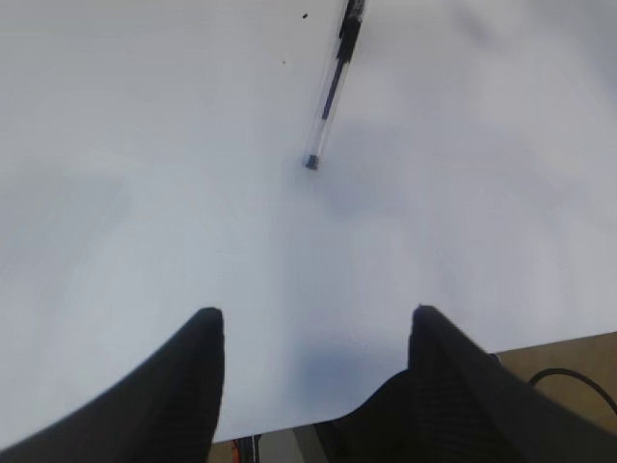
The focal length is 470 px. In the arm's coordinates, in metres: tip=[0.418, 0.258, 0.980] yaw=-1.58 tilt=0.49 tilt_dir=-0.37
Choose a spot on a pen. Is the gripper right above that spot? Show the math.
Pen: pixel (348, 45)
Spot straight below the gripper: (257, 287)
Offset right in the image: about 0.061 m
Offset up in the image: about 0.173 m
Image right, in the arm's axes = (cos(yaw), sin(yaw)) = (cos(-1.58), sin(-1.58)) = (-0.009, -1.000)
Image up, in the arm's axes = (-sin(yaw), cos(yaw)) = (1.000, -0.009)
Move = offset right * image right + offset up * image up = 0.061 * (-0.009, -1.000) + 0.173 * (1.000, -0.009) = (0.172, -0.063) m
Target = tip + move = (0.418, 0.258) + (0.172, -0.063) = (0.590, 0.195) m
Length of the move = sqrt(0.172^2 + (-0.063)^2) = 0.183 m
Lined up (within 0.02 m)? 0.183 >= 0.02, so no
